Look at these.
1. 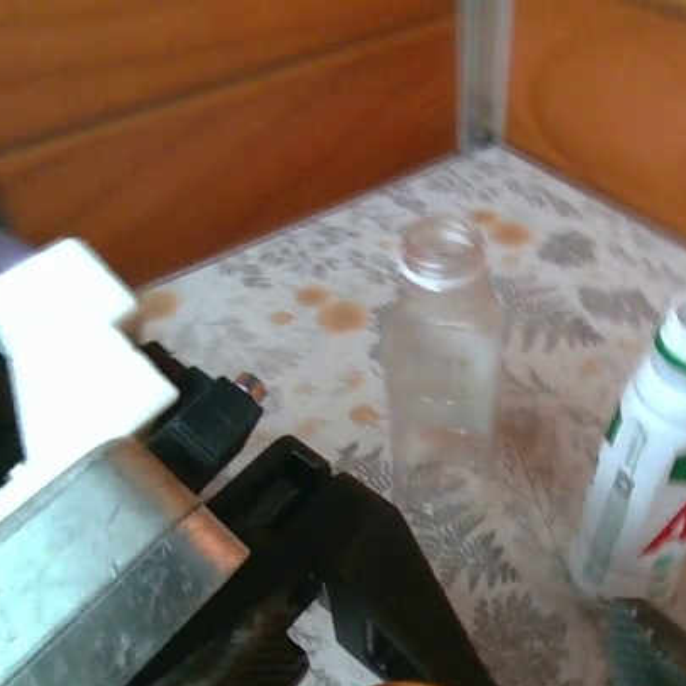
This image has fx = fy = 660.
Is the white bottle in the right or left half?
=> right
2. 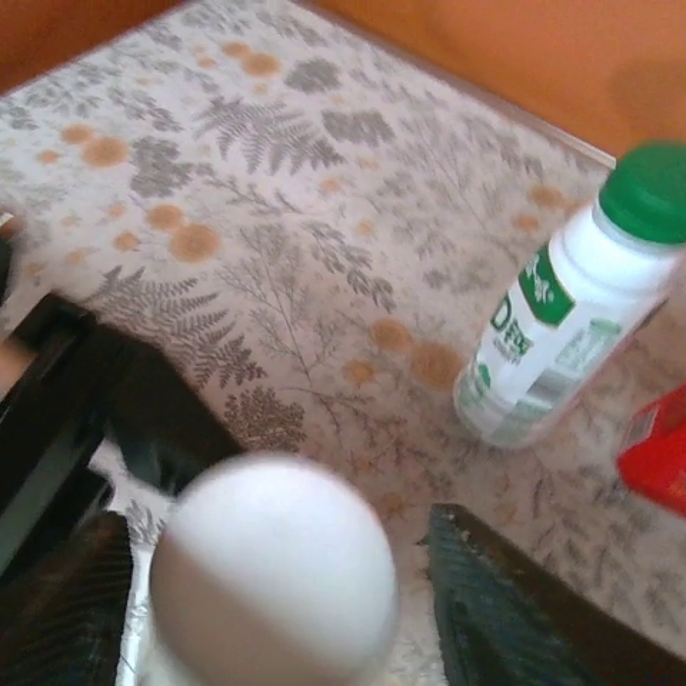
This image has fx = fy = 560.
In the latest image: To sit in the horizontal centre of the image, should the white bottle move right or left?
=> left
